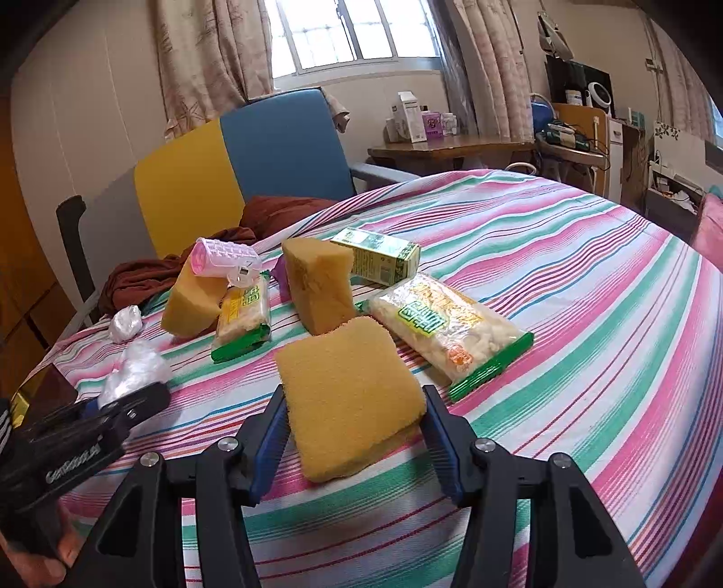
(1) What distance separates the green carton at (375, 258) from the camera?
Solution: 21.8 cm
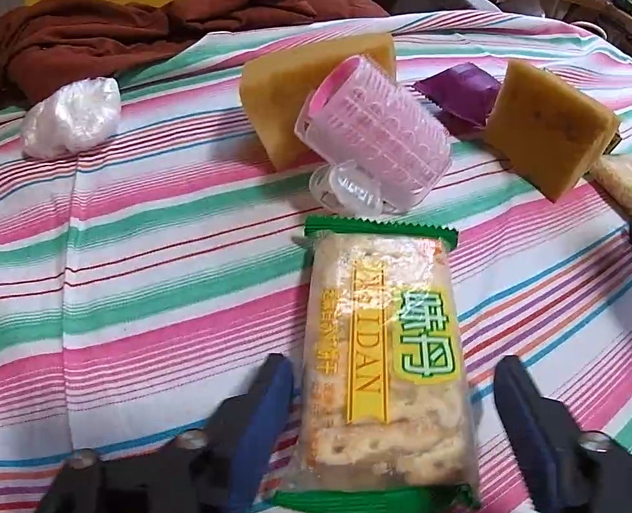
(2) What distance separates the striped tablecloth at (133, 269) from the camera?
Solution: 15.3 cm
